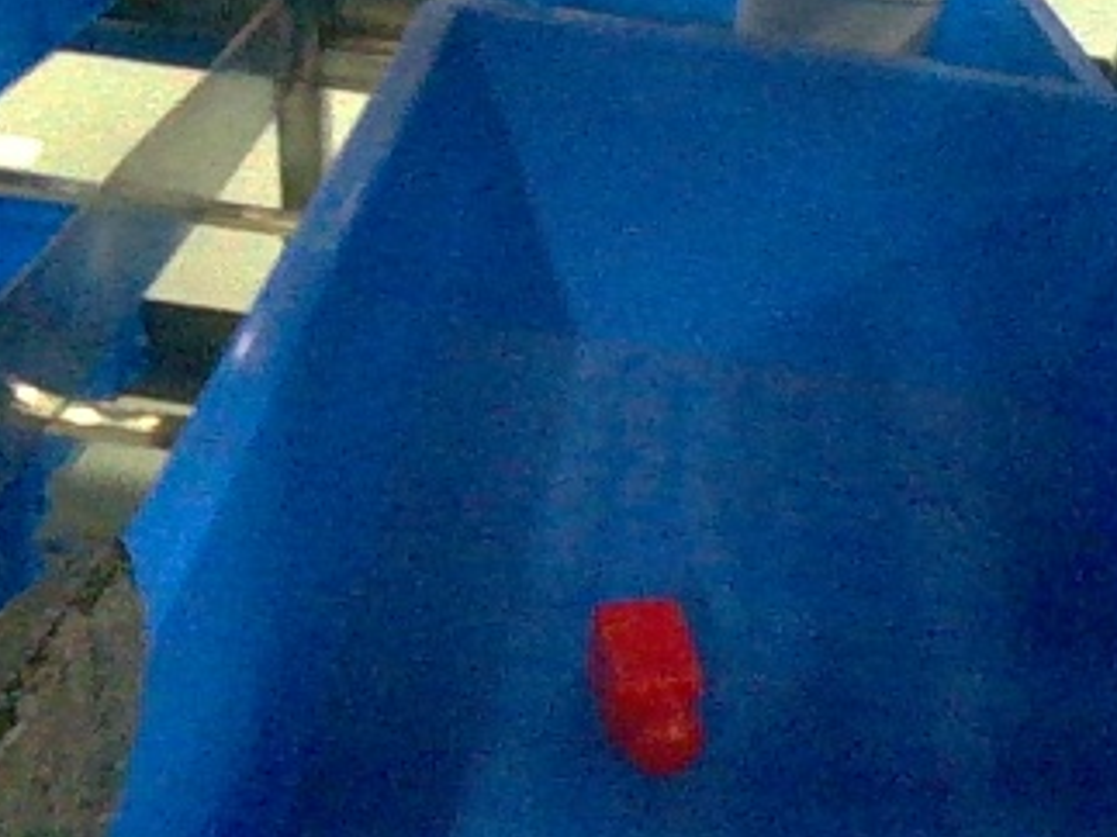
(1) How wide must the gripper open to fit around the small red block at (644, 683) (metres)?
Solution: 0.039 m
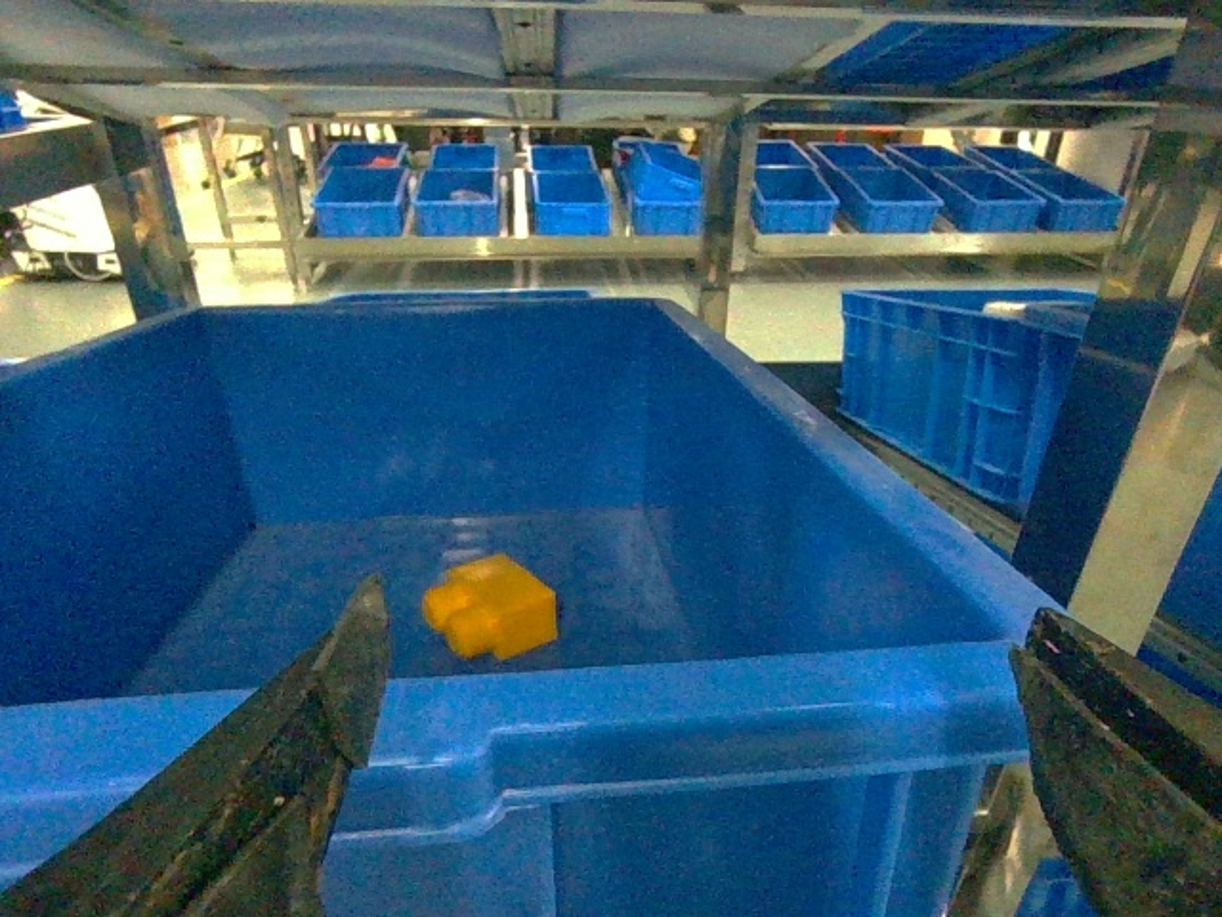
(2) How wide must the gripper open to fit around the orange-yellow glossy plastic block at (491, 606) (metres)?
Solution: 0.069 m
